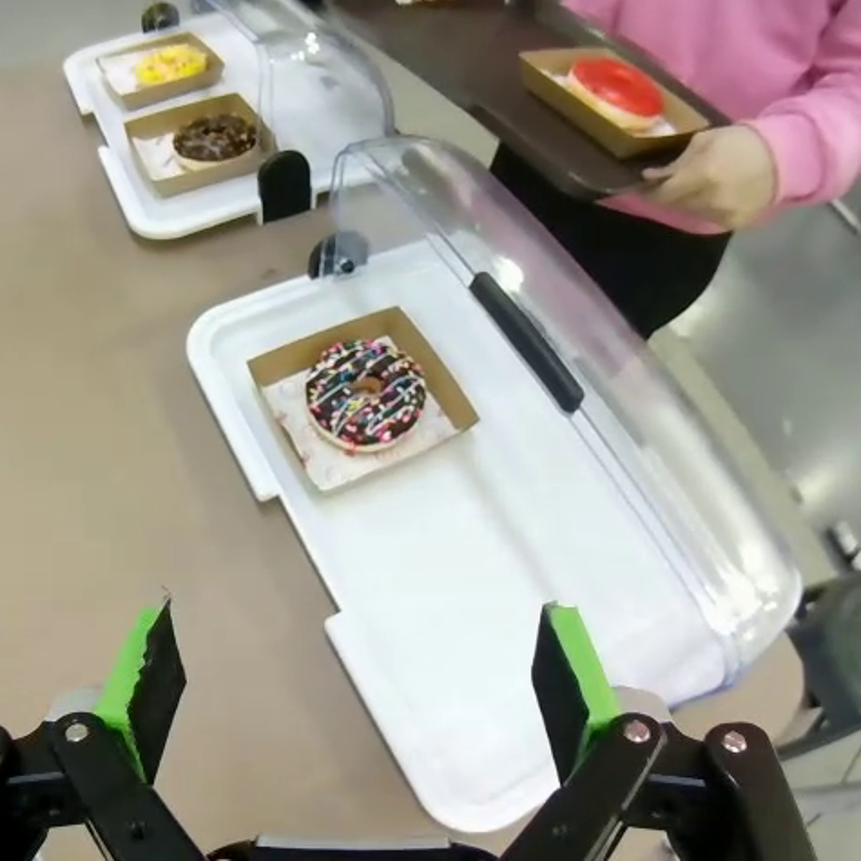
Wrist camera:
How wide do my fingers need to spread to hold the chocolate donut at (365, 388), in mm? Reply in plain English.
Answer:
The real-world width of the chocolate donut at (365, 388) is close to 92 mm.
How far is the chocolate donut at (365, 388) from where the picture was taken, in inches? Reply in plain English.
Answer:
Seen from the camera, the chocolate donut at (365, 388) lies at a depth of 19.8 in.
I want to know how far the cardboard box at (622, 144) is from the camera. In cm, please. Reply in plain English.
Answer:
The depth of the cardboard box at (622, 144) is 46.0 cm.
